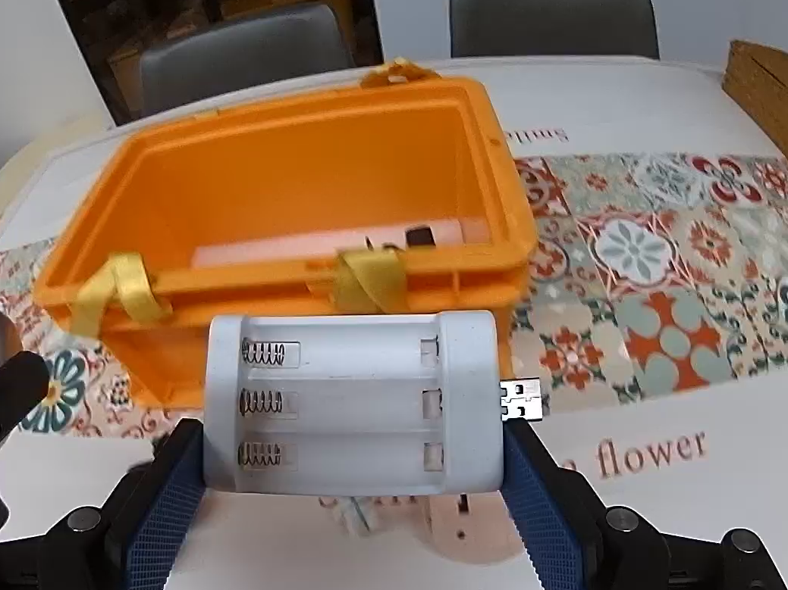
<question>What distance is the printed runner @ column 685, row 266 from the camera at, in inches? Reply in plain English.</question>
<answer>The estimated depth of the printed runner @ column 685, row 266 from the camera is 13.5 in.</answer>
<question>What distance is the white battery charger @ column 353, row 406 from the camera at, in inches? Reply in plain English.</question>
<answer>The estimated depth of the white battery charger @ column 353, row 406 from the camera is 4.5 in.</answer>
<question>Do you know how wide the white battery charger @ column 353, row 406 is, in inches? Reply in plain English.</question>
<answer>To fit around the white battery charger @ column 353, row 406, the fingers should spread 1.8 in.</answer>
